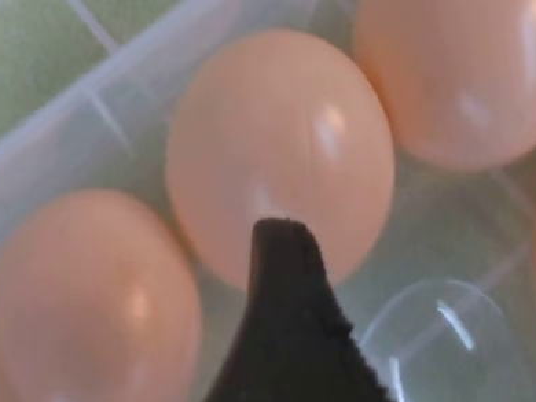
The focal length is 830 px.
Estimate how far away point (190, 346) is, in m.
0.153
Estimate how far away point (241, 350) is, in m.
0.078
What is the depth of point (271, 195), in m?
0.142
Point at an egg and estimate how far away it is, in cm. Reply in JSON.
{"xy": [279, 154], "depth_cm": 14.2}
